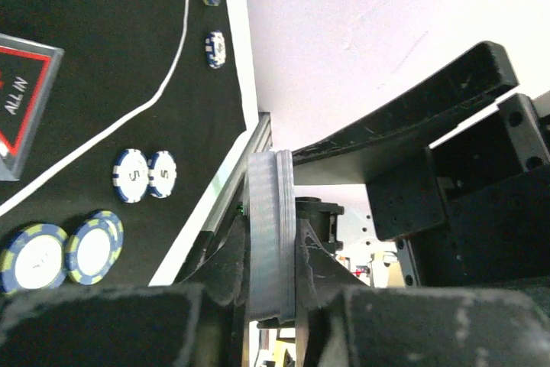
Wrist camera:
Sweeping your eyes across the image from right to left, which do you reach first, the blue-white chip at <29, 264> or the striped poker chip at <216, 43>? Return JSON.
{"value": "the striped poker chip"}

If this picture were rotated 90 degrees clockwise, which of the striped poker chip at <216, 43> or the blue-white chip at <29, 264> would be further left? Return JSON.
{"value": "the blue-white chip"}

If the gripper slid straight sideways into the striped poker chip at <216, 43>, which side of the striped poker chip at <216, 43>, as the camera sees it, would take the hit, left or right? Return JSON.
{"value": "right"}

